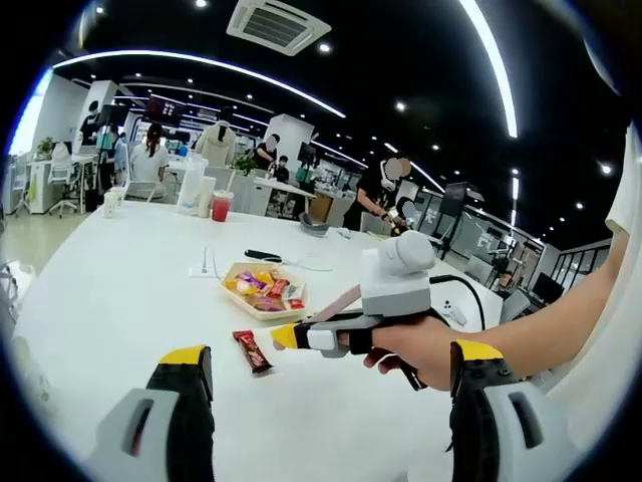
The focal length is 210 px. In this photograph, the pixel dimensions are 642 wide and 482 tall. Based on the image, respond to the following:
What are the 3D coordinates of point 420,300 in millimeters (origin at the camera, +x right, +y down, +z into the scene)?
(83, 47, 173)

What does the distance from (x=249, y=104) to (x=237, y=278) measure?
6.068m

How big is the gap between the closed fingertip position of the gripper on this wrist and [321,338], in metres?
0.080

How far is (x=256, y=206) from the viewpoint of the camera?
283.2 cm

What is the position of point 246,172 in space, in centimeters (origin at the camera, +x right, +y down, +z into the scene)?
(-123.5, -114.1, 290.2)

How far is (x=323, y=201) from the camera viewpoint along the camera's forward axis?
4866 millimetres

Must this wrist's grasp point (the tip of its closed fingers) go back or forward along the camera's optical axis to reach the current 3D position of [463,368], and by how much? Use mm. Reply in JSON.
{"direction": "back", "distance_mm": 54}

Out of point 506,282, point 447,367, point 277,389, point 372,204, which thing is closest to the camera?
point 447,367

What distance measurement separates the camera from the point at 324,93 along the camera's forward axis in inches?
139.90

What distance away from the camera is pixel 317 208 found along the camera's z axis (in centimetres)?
487.4

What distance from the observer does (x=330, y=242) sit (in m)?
1.077

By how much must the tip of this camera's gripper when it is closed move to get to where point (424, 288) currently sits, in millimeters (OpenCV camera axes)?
(89, -14, 49)

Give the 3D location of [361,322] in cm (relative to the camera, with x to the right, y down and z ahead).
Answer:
(3.1, 6.9, 18.6)

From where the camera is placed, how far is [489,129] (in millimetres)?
2336

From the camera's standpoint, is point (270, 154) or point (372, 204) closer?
point (372, 204)

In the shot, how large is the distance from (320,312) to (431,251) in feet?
0.445

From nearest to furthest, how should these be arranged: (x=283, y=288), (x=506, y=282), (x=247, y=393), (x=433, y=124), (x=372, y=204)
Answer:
(x=247, y=393)
(x=283, y=288)
(x=372, y=204)
(x=433, y=124)
(x=506, y=282)

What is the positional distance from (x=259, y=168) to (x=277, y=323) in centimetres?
396.2

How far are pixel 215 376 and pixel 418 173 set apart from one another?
242.24 inches

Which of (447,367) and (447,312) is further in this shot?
(447,312)

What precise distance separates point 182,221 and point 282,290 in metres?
0.533

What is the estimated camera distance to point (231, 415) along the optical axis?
7.32 inches

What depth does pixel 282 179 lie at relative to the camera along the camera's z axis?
4218 millimetres

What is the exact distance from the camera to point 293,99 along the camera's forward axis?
4.317m

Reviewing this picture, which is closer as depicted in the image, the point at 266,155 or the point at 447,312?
the point at 447,312

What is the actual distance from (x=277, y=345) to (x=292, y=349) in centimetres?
11.6

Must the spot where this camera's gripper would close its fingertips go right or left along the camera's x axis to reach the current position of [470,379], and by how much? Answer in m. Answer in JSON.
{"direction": "right", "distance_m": 0.063}
